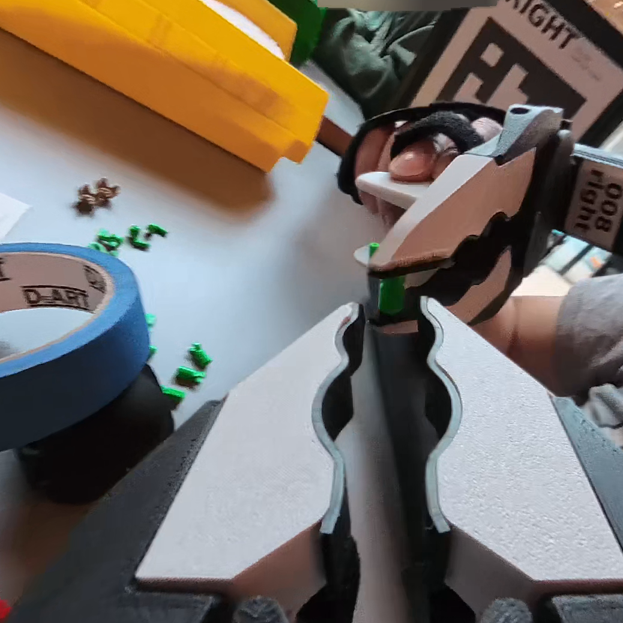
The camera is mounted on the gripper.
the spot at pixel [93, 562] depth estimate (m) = 0.07
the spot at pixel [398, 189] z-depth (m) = 0.18
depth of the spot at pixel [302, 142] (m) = 0.50
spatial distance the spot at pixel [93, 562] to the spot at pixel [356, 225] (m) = 0.53
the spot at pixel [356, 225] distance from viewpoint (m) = 0.57
